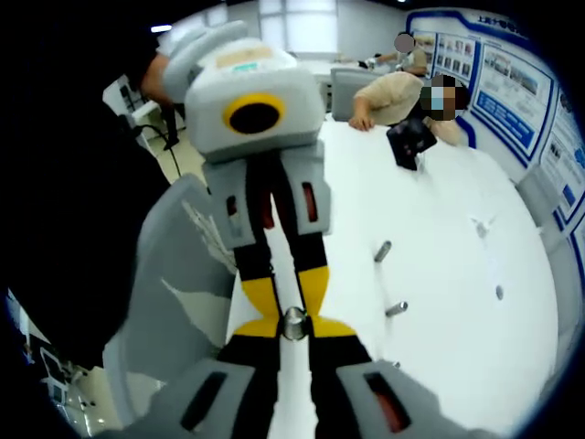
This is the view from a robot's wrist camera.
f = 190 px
> Order the spot at x=394, y=235 and the spot at x=273, y=326 by distance to the camera: which is closest?
A: the spot at x=394, y=235
B: the spot at x=273, y=326
B: the spot at x=273, y=326
> How much distance separates the camera from the spot at x=316, y=202?
A: 0.029 meters
B: 0.075 meters
C: 0.047 meters
D: 0.119 meters
D: 0.119 meters
> What distance separates the spot at x=297, y=87 from the camera?
A: 0.063 meters
B: 0.134 meters
A: 0.063 meters
> How far is the spot at x=383, y=250 from where the picture was taken?
A: 0.287 meters
B: 0.149 meters
C: 0.554 meters
A: 0.287 meters
